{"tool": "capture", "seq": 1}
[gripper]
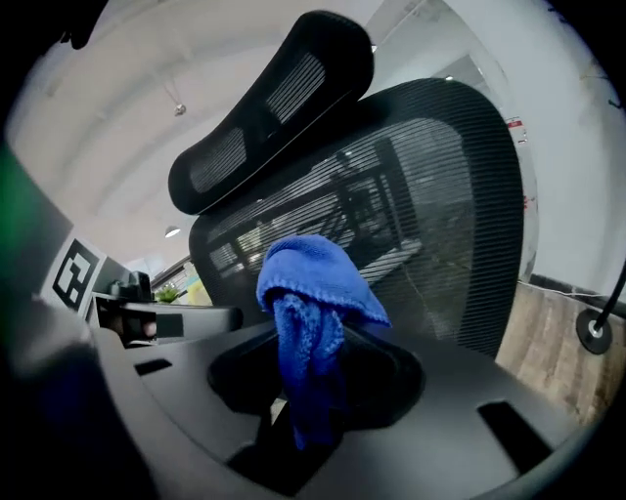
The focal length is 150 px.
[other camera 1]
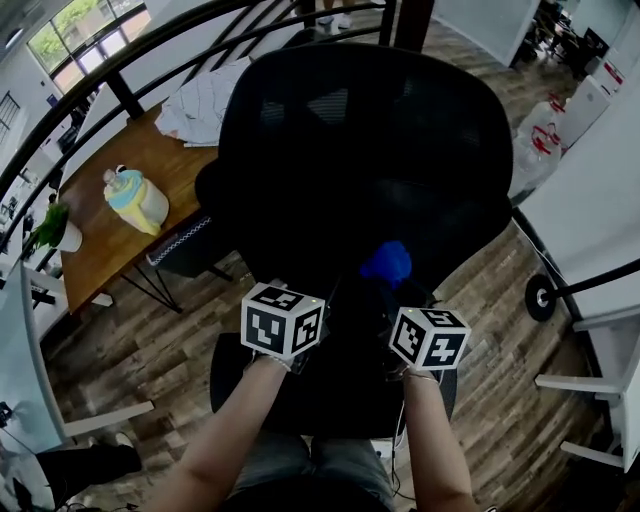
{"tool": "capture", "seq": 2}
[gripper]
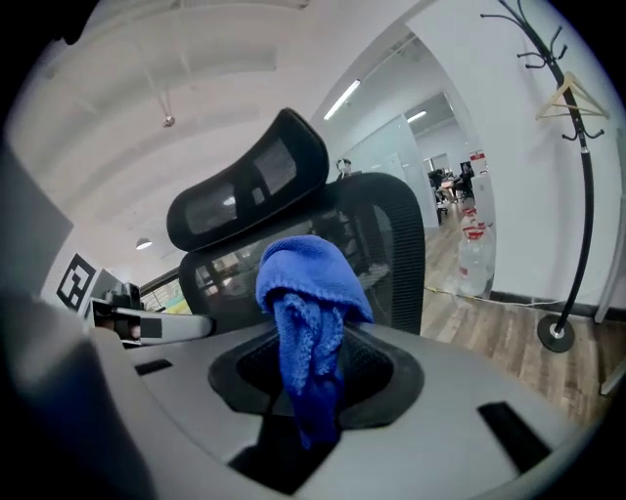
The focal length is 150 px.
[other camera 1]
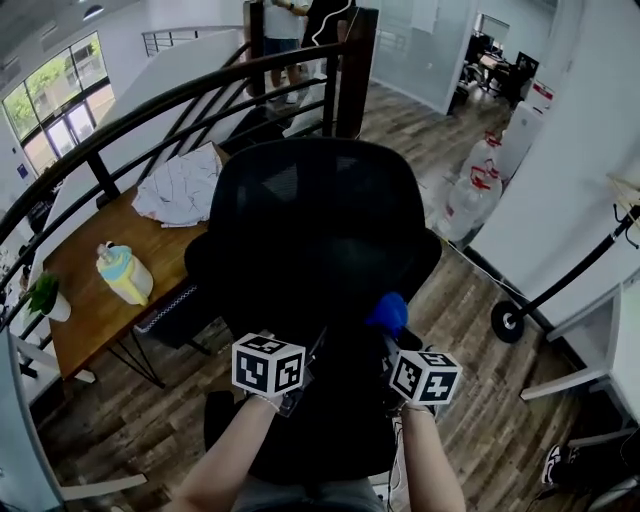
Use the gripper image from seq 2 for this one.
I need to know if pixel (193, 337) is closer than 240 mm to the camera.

yes

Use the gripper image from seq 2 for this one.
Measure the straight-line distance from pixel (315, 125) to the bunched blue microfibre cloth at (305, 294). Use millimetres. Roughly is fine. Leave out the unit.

2397

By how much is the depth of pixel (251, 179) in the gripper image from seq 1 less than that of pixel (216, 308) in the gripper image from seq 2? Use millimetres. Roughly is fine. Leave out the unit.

114

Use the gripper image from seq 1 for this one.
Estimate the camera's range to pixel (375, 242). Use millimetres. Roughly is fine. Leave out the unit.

146

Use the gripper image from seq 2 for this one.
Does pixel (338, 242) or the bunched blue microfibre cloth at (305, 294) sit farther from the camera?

pixel (338, 242)

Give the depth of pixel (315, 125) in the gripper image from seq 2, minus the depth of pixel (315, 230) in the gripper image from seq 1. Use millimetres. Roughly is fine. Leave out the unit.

1548

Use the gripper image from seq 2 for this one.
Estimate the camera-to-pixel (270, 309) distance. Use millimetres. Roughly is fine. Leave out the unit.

85

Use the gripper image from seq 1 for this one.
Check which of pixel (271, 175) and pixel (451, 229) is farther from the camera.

pixel (271, 175)

